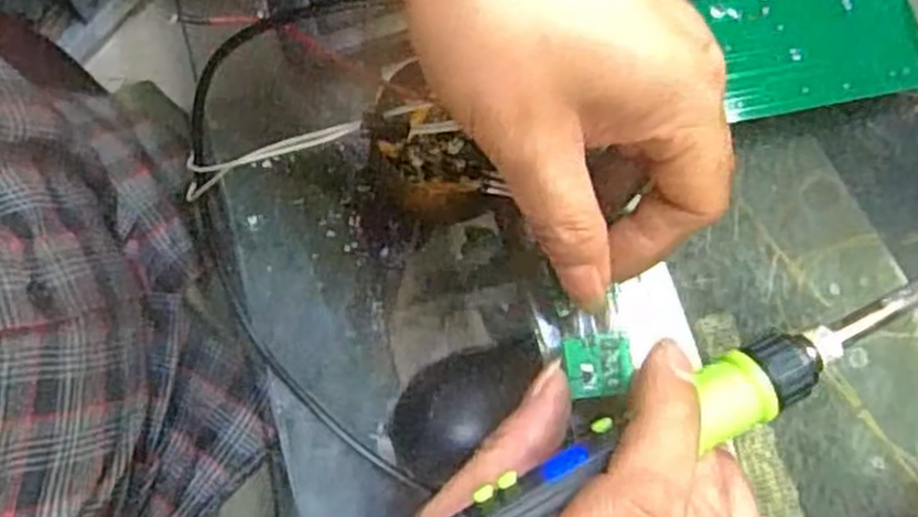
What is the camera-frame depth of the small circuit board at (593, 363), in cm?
29.5
